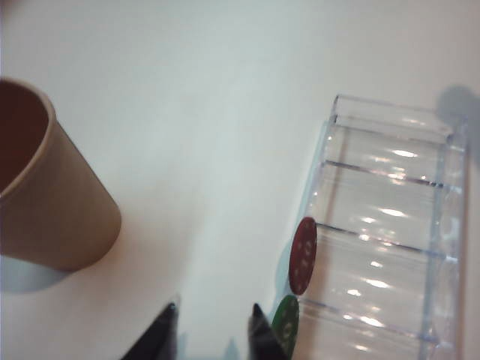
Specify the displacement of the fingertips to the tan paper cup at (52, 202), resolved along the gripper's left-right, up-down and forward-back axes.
71 mm left, 3 mm up and 53 mm forward
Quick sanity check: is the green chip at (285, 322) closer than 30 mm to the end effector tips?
no
